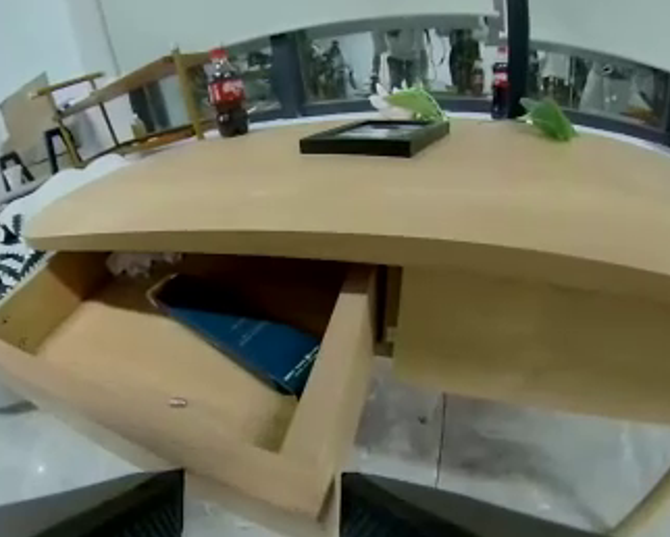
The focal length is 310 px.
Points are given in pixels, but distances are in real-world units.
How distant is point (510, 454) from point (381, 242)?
0.54 m

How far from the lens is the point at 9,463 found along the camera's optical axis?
373mm

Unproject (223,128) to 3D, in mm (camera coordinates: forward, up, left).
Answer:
(539, 262, 192)

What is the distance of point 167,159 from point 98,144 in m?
1.39

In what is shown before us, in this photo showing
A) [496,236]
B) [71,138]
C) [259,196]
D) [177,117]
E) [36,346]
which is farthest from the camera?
[177,117]

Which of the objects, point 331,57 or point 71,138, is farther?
point 331,57

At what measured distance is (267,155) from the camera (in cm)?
32.9

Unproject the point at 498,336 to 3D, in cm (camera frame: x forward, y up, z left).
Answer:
(17.2, -3.5, -9.3)

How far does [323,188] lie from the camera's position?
0.20m

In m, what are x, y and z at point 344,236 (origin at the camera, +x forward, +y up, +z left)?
(0.146, 0.015, -0.004)

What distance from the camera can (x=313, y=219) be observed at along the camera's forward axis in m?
0.16

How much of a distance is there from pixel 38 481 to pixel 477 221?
2.632 ft

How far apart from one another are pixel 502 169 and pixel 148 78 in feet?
3.73

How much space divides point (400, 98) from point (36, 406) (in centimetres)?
102.2

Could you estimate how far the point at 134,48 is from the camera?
124.6 centimetres

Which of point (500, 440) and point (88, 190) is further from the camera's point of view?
point (500, 440)

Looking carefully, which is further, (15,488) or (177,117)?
(177,117)

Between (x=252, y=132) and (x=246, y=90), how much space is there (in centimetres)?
107.5

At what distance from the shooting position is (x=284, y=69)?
125.4 cm

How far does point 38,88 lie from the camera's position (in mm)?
1209

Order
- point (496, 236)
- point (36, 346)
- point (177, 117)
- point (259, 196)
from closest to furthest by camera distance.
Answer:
point (496, 236) → point (259, 196) → point (36, 346) → point (177, 117)

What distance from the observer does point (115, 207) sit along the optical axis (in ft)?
0.76

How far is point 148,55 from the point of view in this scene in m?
1.25
